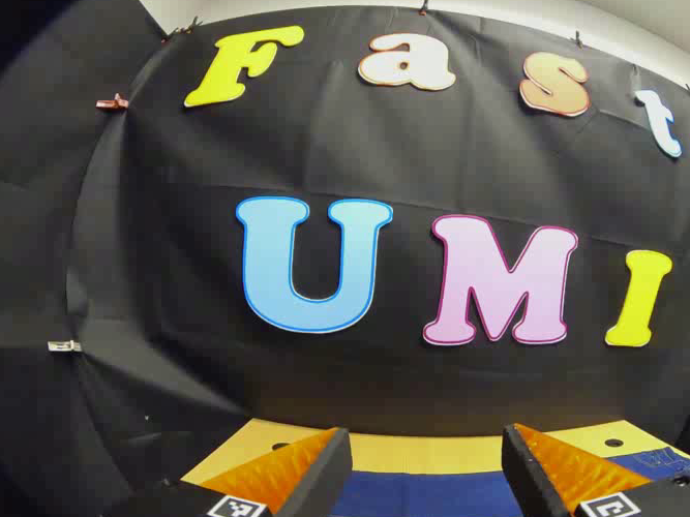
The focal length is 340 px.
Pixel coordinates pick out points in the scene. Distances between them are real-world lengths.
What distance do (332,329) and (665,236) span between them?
0.92 m

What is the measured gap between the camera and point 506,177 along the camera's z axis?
0.66 m

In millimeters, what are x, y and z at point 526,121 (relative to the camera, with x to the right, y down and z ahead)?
(423, -402, 668)

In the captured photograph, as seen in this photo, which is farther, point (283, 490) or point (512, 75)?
point (512, 75)

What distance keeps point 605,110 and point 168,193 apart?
4.044ft

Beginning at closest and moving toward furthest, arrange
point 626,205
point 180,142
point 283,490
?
point 283,490
point 626,205
point 180,142

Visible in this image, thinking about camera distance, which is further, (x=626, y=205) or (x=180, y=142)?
(x=180, y=142)

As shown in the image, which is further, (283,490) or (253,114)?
(253,114)

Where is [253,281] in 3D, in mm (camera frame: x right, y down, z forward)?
(-200, 54, 700)

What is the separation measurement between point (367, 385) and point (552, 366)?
1.459ft

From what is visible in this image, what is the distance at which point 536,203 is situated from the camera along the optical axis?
2.098 ft

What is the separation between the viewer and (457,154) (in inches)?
26.70

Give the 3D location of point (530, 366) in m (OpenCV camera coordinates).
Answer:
(0.415, 0.283, 0.632)

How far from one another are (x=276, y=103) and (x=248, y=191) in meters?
0.27

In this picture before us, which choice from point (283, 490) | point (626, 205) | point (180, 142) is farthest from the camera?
point (180, 142)

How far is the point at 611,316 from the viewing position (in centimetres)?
60.3

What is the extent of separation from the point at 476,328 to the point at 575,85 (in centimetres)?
84.2

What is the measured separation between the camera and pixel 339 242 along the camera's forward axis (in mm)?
683

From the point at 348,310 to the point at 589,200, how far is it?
2.113 feet

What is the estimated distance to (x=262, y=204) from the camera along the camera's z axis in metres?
0.72

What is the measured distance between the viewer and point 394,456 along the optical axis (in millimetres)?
620

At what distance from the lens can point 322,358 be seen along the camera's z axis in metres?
0.70

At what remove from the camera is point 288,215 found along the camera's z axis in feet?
2.31
